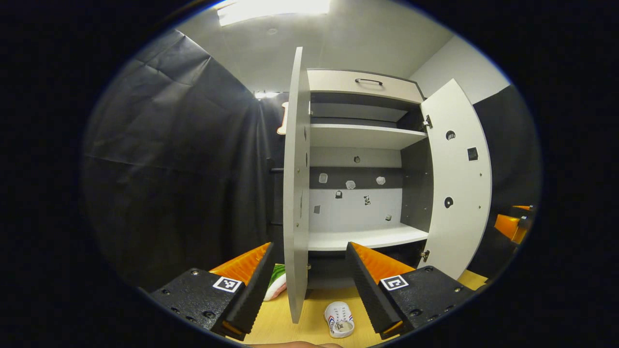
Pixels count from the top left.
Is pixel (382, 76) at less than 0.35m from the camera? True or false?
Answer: False.
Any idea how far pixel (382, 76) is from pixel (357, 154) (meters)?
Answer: About 0.451m apart.
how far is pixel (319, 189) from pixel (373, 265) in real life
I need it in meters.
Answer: Around 0.595m, point to point.
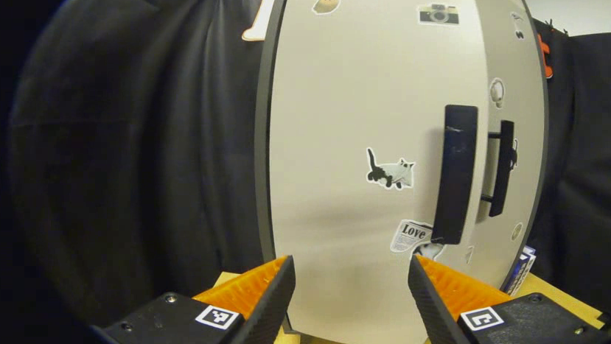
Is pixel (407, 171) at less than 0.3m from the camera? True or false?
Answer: True.
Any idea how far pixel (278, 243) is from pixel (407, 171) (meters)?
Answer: About 0.182m apart.
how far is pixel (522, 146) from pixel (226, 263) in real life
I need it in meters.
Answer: Around 0.945m, point to point.
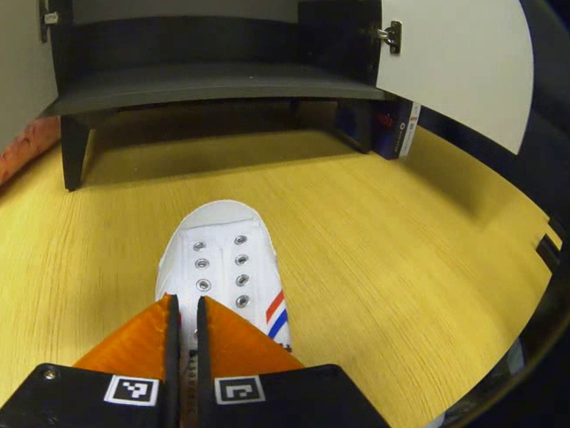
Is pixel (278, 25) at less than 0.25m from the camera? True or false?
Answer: False.
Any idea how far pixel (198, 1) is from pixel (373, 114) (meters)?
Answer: About 0.414m apart.
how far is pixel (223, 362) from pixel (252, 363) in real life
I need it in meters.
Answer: Around 0.010m, point to point.
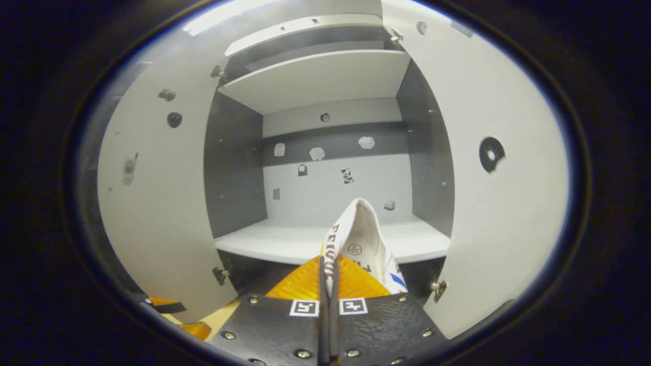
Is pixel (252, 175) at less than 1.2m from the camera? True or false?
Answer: True.
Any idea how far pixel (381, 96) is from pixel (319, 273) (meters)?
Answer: About 0.591m apart.
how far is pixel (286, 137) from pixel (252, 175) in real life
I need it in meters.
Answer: Around 0.189m, point to point.
